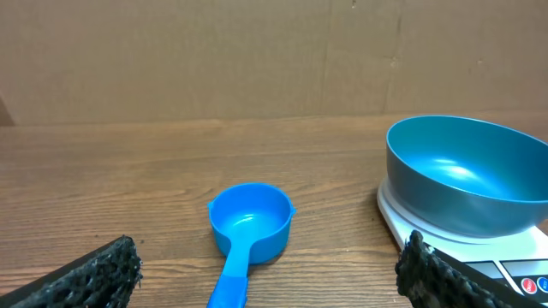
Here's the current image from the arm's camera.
Operator: How far are the gripper fingertips from the scale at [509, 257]?
Robot: I estimate 29.3 centimetres.
Operator: Tell me the sideways distance I'd have to cover to line up with the small blue scoop.
Robot: Best guess: 2.7 centimetres left.
Operator: How deep is the small blue scoop relative to the fingertips, in the gripper's pointing direction?
Robot: I'd say 20.1 centimetres.
